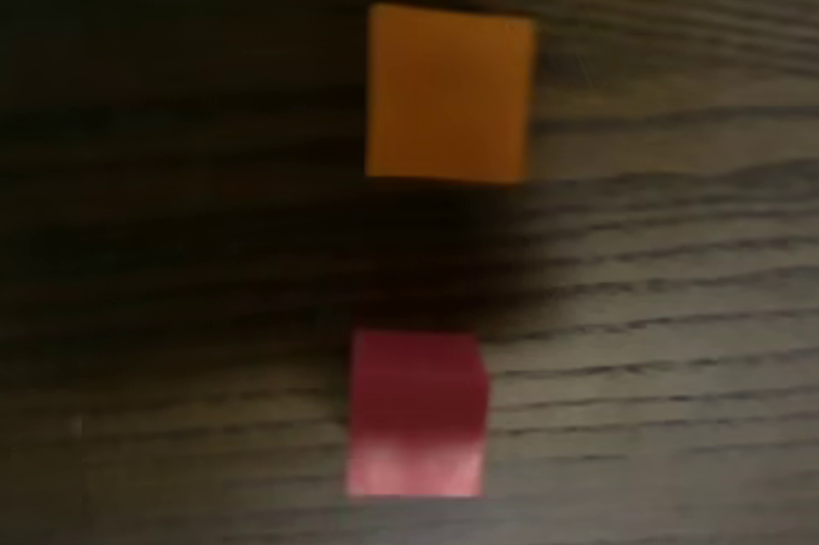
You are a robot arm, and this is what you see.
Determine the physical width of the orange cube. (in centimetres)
2.5 centimeters.
